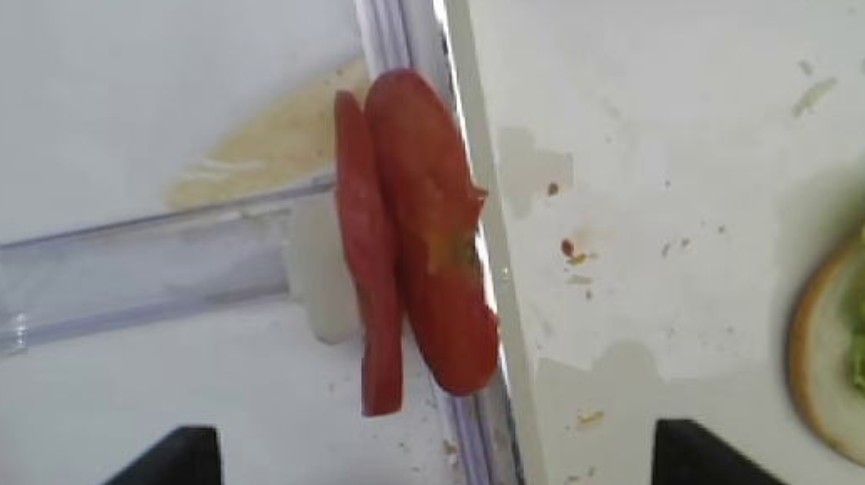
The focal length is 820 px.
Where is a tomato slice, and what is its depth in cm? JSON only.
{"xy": [368, 238], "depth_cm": 21.6}
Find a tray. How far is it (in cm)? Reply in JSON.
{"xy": [688, 109], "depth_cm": 25.2}
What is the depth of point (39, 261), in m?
0.265
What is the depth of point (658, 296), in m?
0.268
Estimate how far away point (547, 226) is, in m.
0.262
